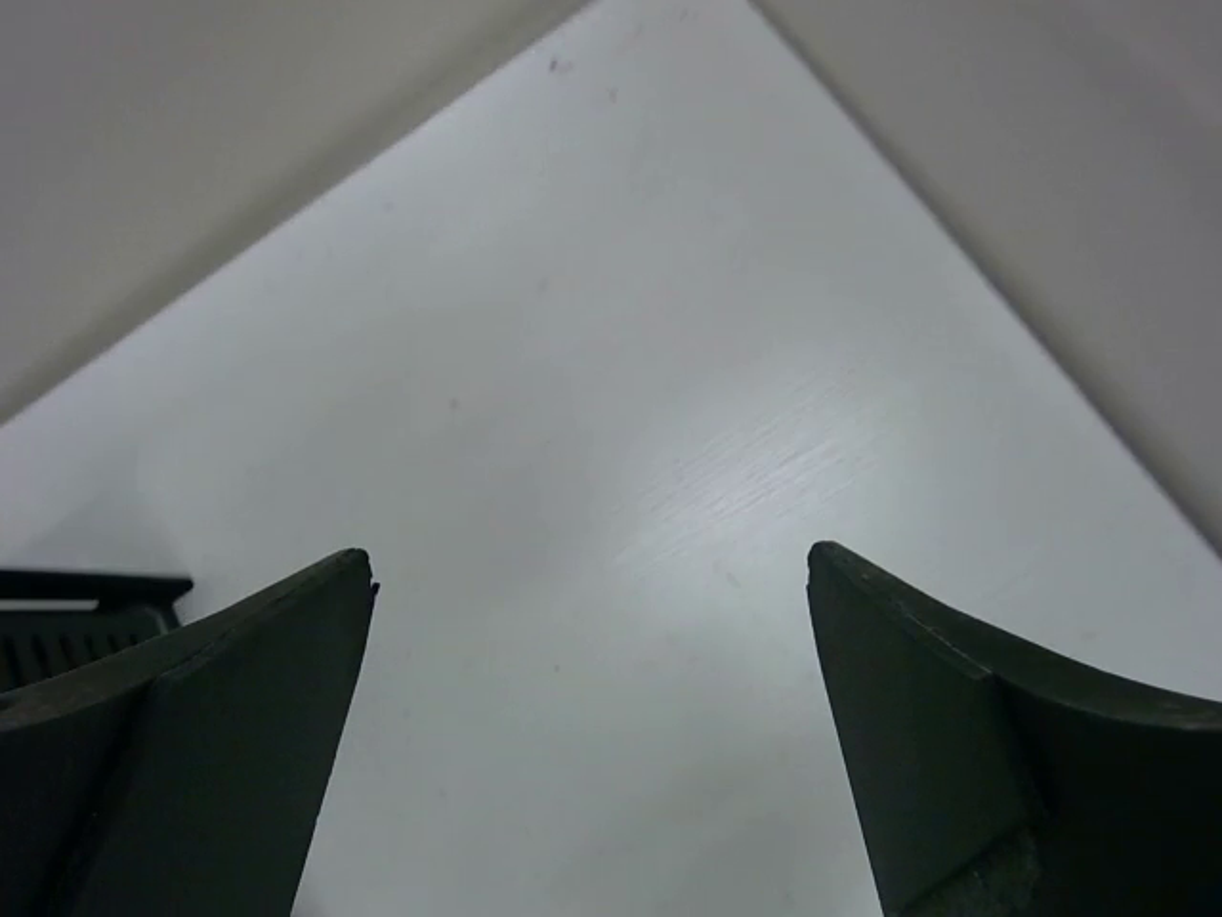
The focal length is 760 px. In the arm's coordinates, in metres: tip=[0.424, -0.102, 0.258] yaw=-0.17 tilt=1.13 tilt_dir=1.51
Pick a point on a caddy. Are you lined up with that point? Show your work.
Caddy: pixel (84, 602)
Spot straight below the gripper: (719, 615)
Error right in the image ≈ -0.314 m
Error up in the image ≈ 0.009 m
Image right, in the arm's axes = (cos(yaw), sin(yaw)) = (cos(-0.17), sin(-0.17)) = (0.986, -0.169)
Image up, in the arm's axes = (-sin(yaw), cos(yaw)) = (0.169, 0.986)
Move = error right × image right + error up × image up = -0.314 × (0.986, -0.169) + 0.009 × (0.169, 0.986) = (-0.308, 0.062) m
Goal = tip + move = (0.424, -0.102) + (-0.308, 0.062) = (0.116, -0.040) m
Distance to move = √((-0.308)² + 0.062²) = 0.314 m
Lined up (within 0.02 m)? 0.314 ≥ 0.02, so no
